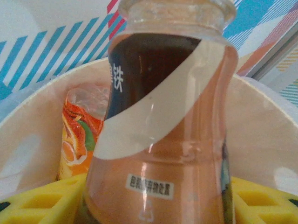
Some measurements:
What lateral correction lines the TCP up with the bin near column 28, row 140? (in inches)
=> left by 3.7 inches
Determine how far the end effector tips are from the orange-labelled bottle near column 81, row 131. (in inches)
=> 3.3 inches
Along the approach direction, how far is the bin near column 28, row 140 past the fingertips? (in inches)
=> 2.0 inches
